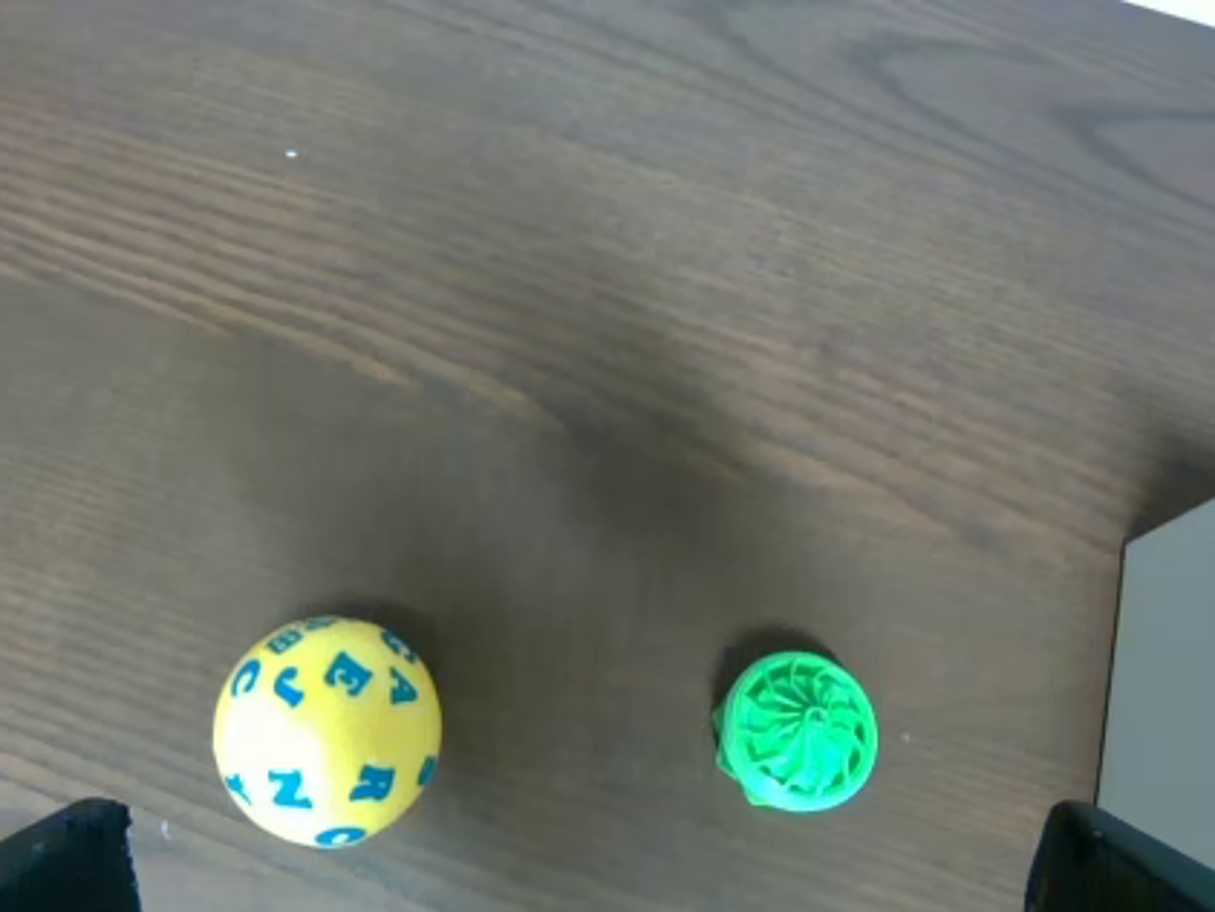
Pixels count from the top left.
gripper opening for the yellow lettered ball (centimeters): 6
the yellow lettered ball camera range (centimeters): 25
